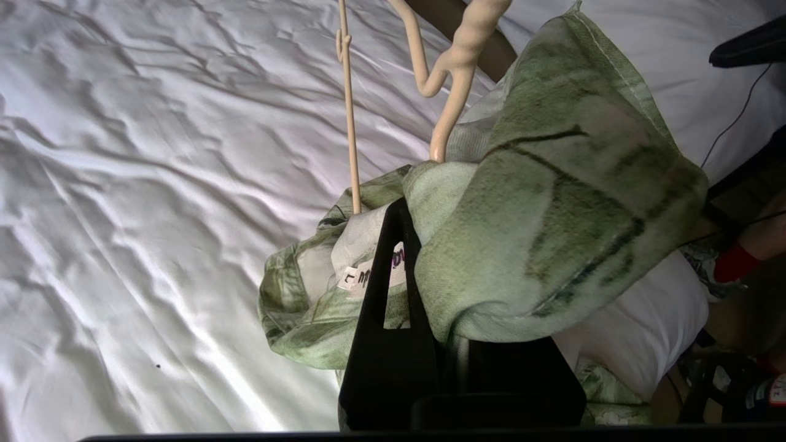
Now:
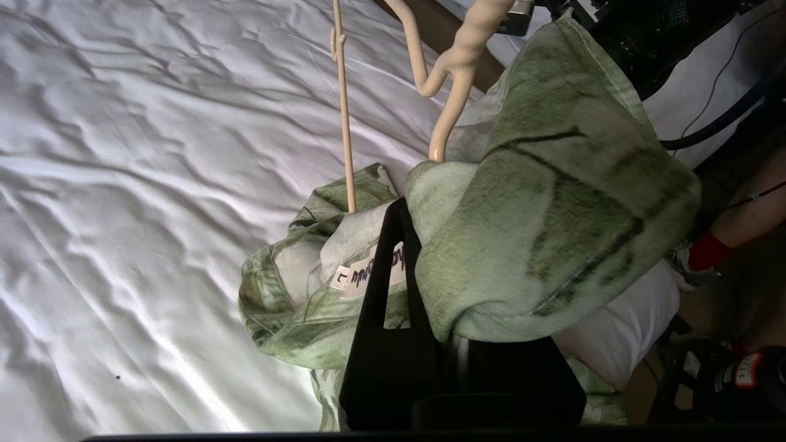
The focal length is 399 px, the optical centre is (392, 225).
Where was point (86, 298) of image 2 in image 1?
[129, 288]
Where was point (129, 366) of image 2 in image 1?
[168, 355]
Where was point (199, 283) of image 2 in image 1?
[234, 278]
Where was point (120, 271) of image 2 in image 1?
[161, 264]
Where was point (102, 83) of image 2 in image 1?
[145, 81]
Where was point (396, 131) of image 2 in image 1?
[427, 133]
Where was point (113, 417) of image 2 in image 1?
[154, 404]
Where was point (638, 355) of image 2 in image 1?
[665, 366]
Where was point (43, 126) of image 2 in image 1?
[90, 121]
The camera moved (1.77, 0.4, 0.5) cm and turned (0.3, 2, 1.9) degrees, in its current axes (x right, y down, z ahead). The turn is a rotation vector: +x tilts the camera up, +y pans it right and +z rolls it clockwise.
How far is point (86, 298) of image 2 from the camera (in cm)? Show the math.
Same point in image 1: (129, 288)
Lens distortion: small
Corrected for the turn = (129, 288) rotated by (-0.3, -2, -1.9) degrees = (111, 301)
Parallax in x = 111 - 86 = 25 px
Pixels from centre = 111 - 392 = -281 px
Depth = (focal length · move right - pixels from centre · move ahead) / parallax = (399 · 1.77 - (-281) · 0.5) / 25 = (706.23 - (-140.5)) / 25 = 846.73 / 25 = 33.9 cm
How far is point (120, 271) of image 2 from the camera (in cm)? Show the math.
Same point in image 1: (161, 264)
Lens distortion: small
Corrected for the turn = (161, 264) rotated by (-0.3, -2, -1.9) degrees = (143, 275)
Parallax in x = 143 - 120 = 23 px
Pixels from centre = 143 - 392 = -249 px
Depth = (focal length · move right - pixels from centre · move ahead) / parallax = (399 · 1.77 - (-249) · 0.5) / 23 = (706.23 - (-124.5)) / 23 = 830.73 / 23 = 36.1 cm
